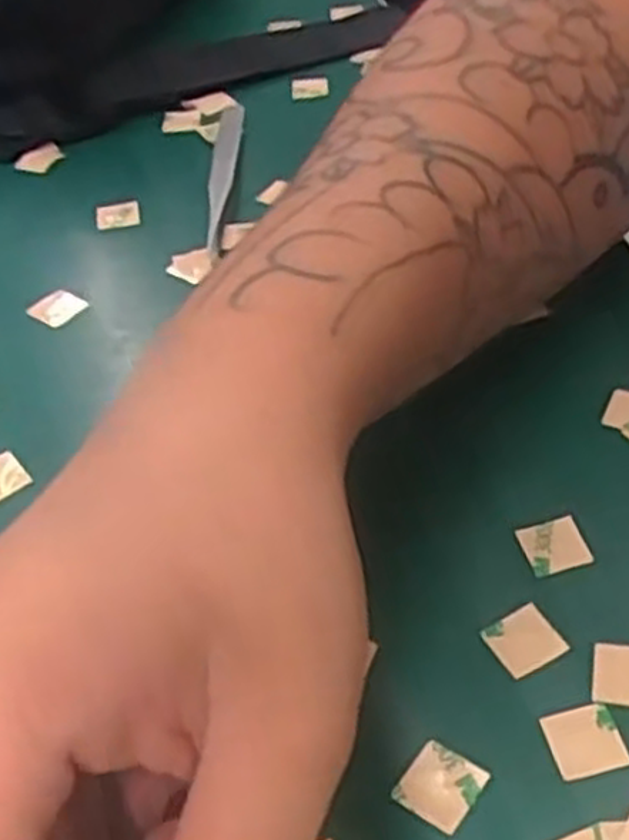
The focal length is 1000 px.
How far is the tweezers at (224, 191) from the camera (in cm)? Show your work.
Edges: (234, 102), (209, 260)
Actual size across the line of sight ≈ 6.1 cm
Size in the image = √((234 − 209)² + (260 − 102)²) = 160 px
Distance from the camera = focal length × actual size ÷ size in the image = 1000 × 6.1 ÷ 160 = 38.1 cm
